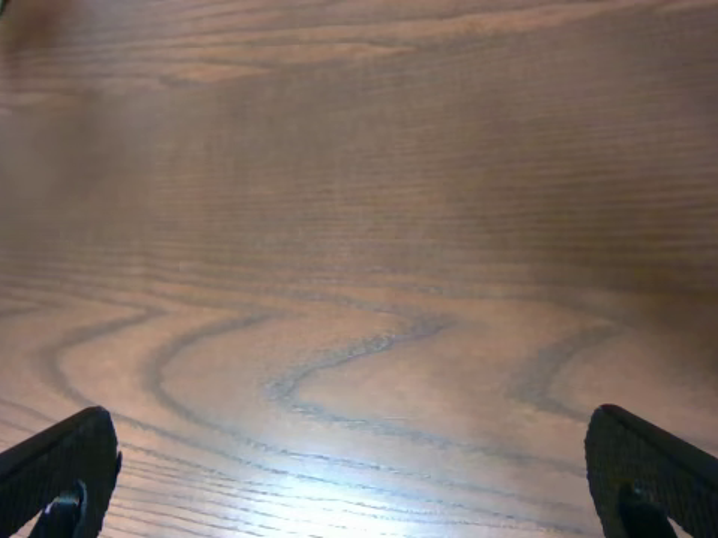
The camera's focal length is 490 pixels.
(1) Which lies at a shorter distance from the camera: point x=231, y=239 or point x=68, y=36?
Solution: point x=231, y=239
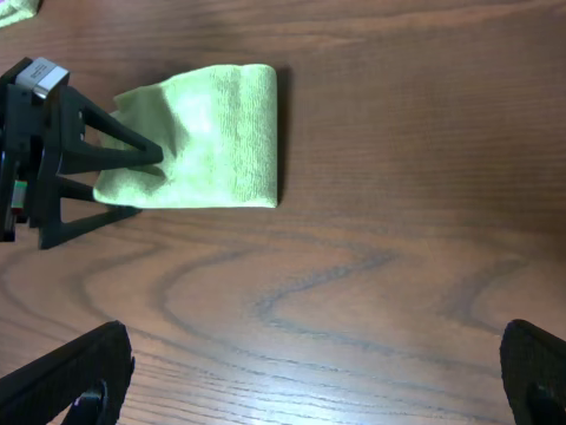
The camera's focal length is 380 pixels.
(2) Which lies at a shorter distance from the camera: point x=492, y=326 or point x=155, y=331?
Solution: point x=492, y=326
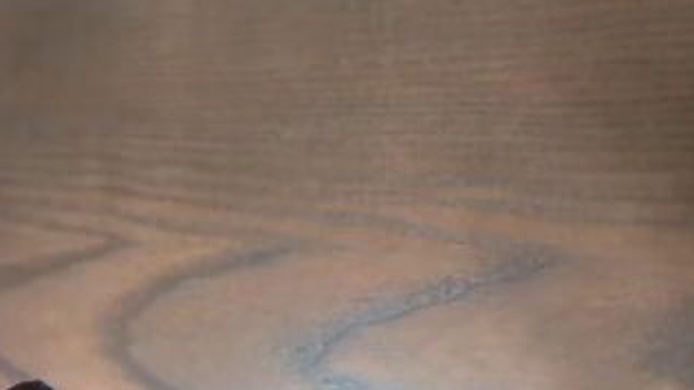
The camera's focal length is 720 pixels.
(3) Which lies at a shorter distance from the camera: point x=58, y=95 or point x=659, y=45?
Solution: point x=659, y=45
